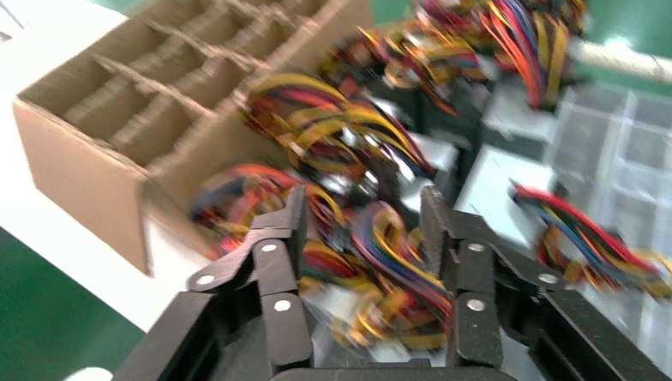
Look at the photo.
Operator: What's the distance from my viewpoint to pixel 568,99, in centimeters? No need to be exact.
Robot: 55 centimeters
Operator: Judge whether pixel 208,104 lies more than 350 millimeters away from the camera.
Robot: yes
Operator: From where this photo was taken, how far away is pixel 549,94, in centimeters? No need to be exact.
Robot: 35 centimeters
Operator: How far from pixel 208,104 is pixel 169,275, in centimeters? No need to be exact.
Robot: 29 centimeters
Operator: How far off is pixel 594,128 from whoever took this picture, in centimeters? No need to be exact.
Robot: 53 centimeters
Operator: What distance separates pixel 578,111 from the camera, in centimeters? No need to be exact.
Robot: 55 centimeters
